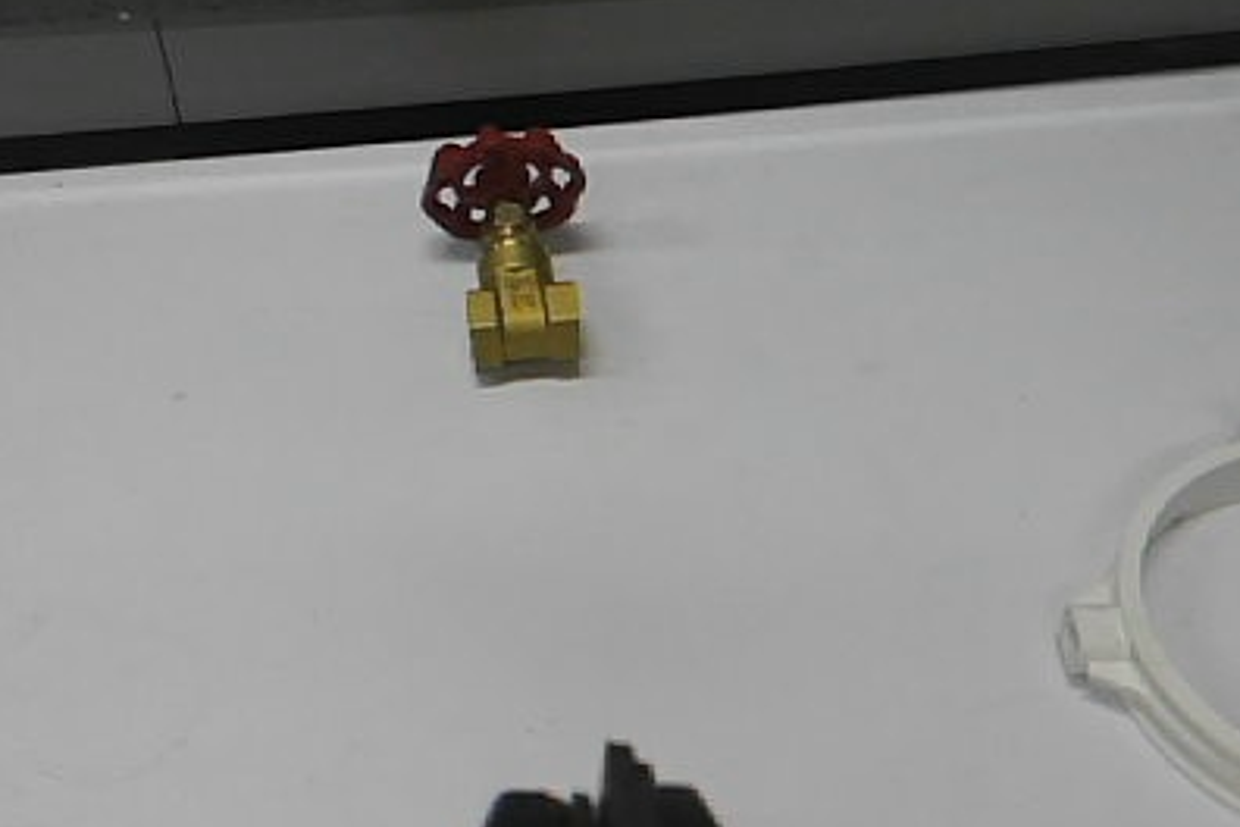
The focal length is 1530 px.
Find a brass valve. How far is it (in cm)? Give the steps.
Position in the image: (521, 311)
Endpoints: (524, 208), (524, 374)
Apparent size = 374 - 208 = 166 px
Real size ≈ 5.2 cm
Distance = focal length * real size / apparent size = 1530 * 5.2 / 166 = 47.9 cm
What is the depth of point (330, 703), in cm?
39.7
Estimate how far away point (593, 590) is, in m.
0.420
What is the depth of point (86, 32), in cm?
49.8
